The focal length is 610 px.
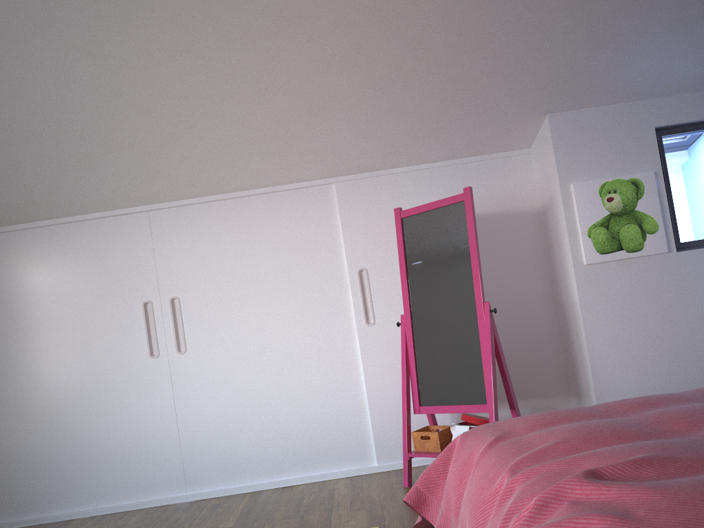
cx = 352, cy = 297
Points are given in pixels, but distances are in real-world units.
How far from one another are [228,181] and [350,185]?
718 millimetres

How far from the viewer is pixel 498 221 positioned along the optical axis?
364 cm

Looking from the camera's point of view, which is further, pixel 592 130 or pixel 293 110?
pixel 592 130

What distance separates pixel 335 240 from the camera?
3647mm

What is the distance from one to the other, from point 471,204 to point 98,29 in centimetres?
183

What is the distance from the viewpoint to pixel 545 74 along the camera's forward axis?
2933mm

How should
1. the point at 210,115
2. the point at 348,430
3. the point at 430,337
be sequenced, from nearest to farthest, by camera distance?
the point at 210,115, the point at 430,337, the point at 348,430

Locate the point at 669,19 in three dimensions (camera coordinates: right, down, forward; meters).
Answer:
(1.39, -1.22, 2.67)

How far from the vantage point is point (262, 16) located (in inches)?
90.3

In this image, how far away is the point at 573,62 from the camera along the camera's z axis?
113 inches

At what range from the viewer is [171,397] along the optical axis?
3.60 meters

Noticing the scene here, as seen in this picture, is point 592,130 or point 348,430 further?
point 348,430

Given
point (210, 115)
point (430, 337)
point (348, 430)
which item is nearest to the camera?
point (210, 115)

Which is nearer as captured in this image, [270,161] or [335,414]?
[270,161]

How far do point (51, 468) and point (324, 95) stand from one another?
8.71 feet

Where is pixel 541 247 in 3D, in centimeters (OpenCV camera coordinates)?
(113, -30, 363)

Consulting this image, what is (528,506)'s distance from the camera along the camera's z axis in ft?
4.48

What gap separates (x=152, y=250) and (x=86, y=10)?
5.53 ft

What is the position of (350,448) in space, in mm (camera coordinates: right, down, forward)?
(-6, 892, 3592)

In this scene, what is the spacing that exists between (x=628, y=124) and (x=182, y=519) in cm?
318

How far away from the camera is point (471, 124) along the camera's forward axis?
3.28m

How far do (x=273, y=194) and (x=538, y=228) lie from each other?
5.25 feet

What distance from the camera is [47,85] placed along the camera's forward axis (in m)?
2.49
